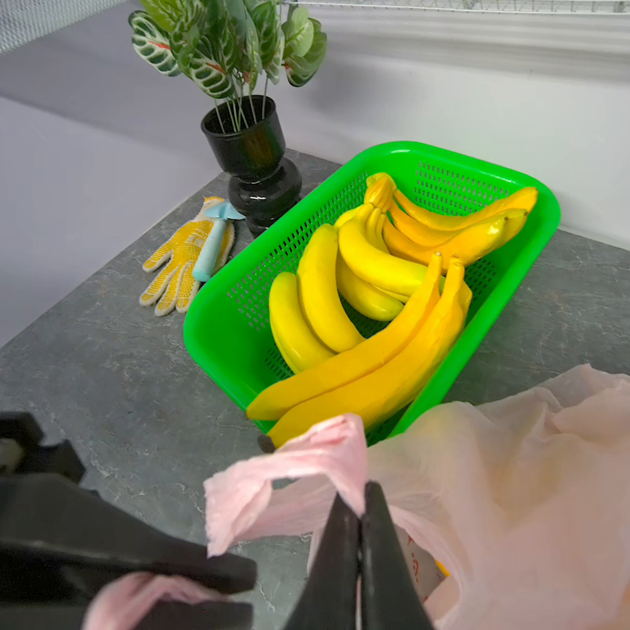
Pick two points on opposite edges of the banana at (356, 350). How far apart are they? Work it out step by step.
True size ≈ 17.0 cm
Opposite edges: (270, 419), (437, 288)
Apparent size = √((437 − 270)² + (419 − 288)²) = 212 px
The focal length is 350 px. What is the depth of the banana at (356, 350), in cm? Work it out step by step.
Distance from the camera = focal length × true size / apparent size = 350 × 17.0 / 212 = 28.1 cm
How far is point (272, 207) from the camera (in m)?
0.463
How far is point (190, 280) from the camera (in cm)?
51.1
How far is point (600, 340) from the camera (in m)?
0.378
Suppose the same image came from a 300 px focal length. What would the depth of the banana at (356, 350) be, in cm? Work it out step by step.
Distance from the camera = focal length × true size / apparent size = 300 × 17.0 / 212 = 24.1 cm
